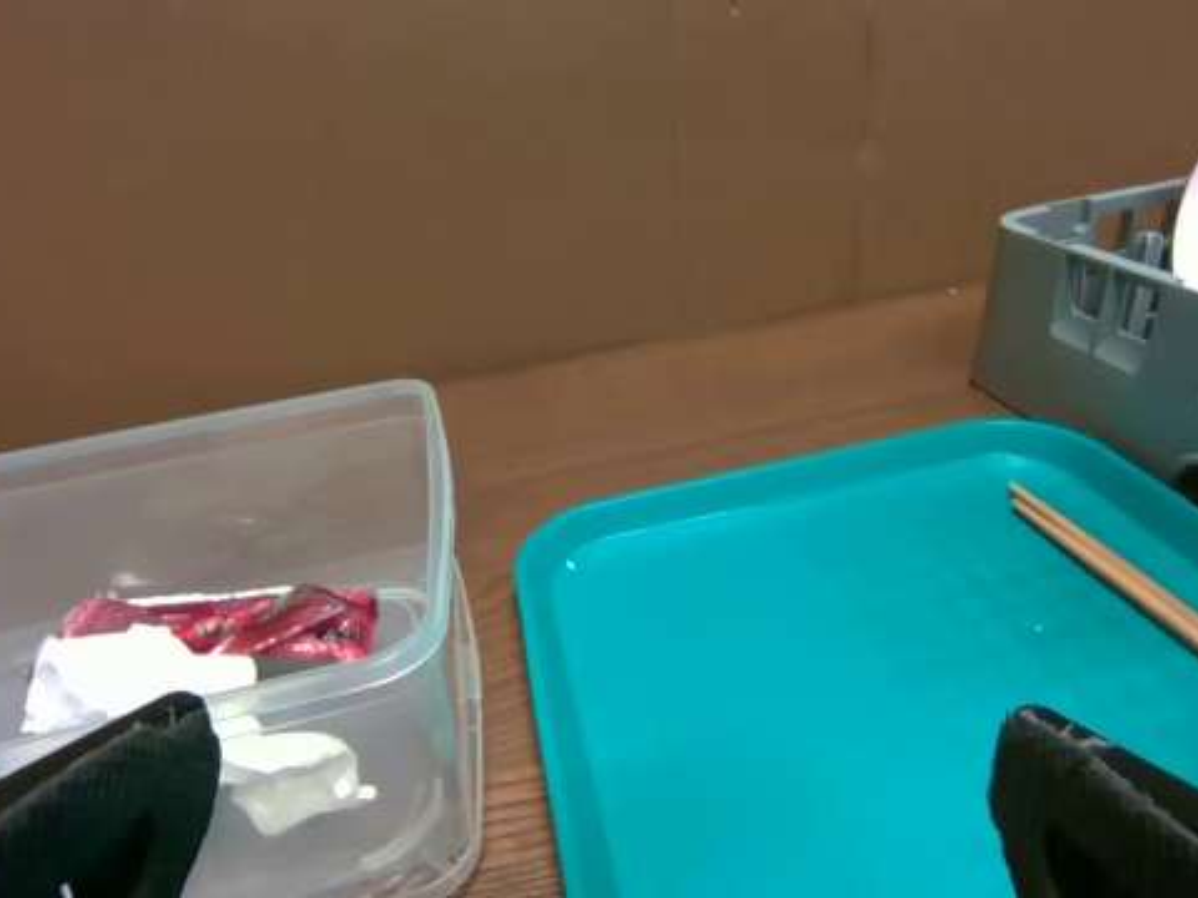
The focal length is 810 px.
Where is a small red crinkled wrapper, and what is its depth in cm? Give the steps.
Pixel: (310, 622)
Edge pixels: (78, 605), (374, 627)
Size in pixels = √((374 - 78)² + (627 - 605)²) = 297 px
Actual size ≈ 11.4 cm
Distance = focal length · actual size / size in pixels = 810 · 11.4 / 297 = 31.1 cm
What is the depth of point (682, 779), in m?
0.28
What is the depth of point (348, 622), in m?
0.33
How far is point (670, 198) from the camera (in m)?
0.58
